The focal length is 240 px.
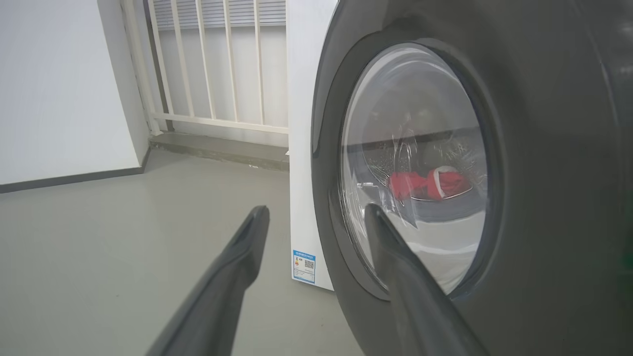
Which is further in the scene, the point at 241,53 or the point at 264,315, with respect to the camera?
the point at 241,53

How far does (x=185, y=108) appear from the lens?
5.364 ft

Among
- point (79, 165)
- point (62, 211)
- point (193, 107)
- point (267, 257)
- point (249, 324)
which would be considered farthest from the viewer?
point (193, 107)

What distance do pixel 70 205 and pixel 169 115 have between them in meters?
0.81

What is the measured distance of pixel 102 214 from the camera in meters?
1.06

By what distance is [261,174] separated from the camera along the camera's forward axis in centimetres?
149.7

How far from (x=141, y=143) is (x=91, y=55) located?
20.87 inches

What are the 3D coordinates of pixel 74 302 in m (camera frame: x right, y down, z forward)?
(-0.695, 0.319, 0.654)

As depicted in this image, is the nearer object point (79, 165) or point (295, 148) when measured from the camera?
point (295, 148)

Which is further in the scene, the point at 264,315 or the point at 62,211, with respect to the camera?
the point at 62,211

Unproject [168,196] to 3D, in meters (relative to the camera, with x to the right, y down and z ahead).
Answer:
(-0.757, 0.026, 1.220)

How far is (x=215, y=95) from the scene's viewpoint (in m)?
1.53

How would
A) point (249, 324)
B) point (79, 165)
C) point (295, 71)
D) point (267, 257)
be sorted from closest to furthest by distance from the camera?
point (295, 71), point (249, 324), point (267, 257), point (79, 165)

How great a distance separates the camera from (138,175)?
57.19 inches

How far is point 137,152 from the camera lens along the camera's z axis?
4.722ft

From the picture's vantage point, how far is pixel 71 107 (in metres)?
1.20

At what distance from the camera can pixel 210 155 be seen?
1.64 m

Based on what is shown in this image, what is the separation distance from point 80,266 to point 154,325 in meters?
0.42

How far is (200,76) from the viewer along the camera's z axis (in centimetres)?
150.3

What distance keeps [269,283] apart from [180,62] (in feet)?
4.95

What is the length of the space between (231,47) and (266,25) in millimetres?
251

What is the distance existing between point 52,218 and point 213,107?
997 millimetres

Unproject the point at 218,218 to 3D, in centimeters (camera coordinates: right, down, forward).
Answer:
(-43.3, 12.1, 106.1)
